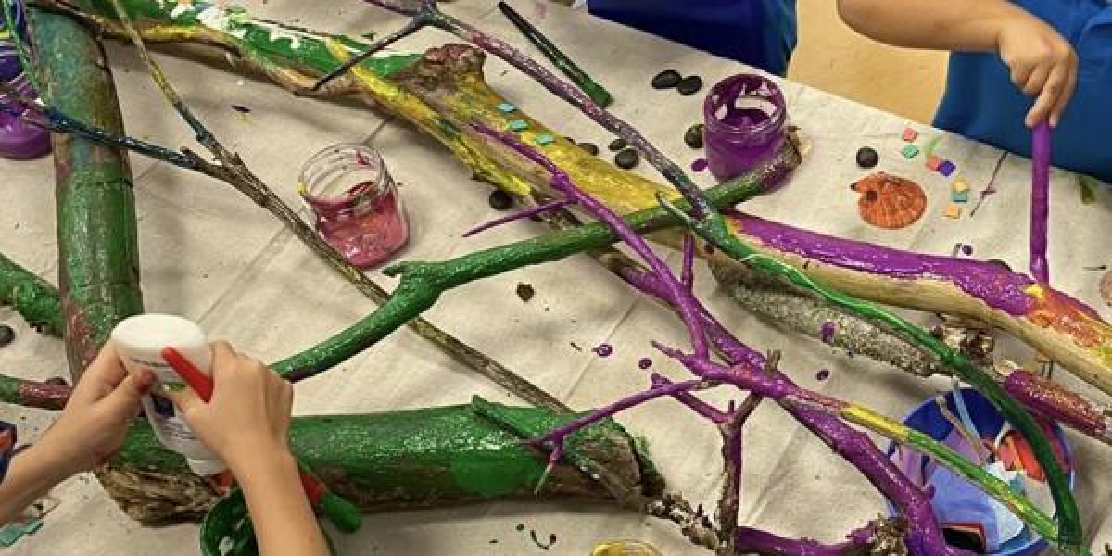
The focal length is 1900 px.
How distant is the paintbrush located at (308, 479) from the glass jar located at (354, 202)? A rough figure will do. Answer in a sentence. The distance of the glass jar located at (354, 202) from the paintbrush located at (308, 479) is about 1 foot.
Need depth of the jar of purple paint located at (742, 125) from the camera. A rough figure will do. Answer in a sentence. Looking through the camera, the jar of purple paint located at (742, 125) is about 5 feet away.
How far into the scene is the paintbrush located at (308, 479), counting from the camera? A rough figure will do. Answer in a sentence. The distance from the camera to the paintbrush located at (308, 479) is 4 feet.
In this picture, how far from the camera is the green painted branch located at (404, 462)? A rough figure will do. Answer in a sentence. In this image, the depth of the green painted branch located at (404, 462) is roughly 4 feet.
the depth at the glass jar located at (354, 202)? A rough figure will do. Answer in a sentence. The camera is separated from the glass jar located at (354, 202) by 5 feet.
